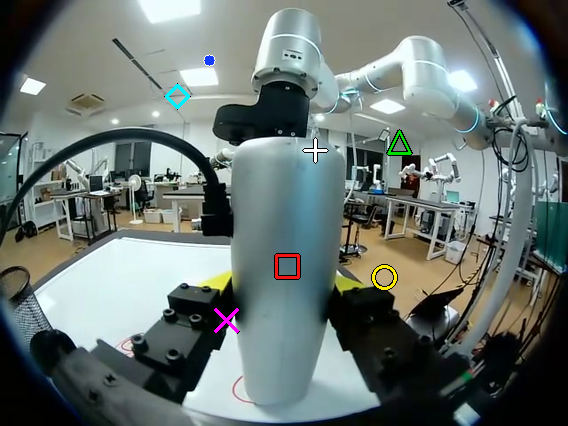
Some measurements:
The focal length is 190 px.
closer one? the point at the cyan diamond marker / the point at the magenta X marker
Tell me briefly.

It looks like the point at the magenta X marker is nearer.

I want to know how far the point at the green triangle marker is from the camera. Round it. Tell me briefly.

That's 491 centimetres.

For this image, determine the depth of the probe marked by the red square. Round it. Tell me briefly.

It's roughly 7 centimetres from the lens.

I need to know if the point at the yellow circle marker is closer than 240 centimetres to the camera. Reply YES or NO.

YES

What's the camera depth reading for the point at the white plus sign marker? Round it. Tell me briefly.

About 7 centimetres from the camera.

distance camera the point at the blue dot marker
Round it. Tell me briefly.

The camera is 194 centimetres from the point at the blue dot marker.

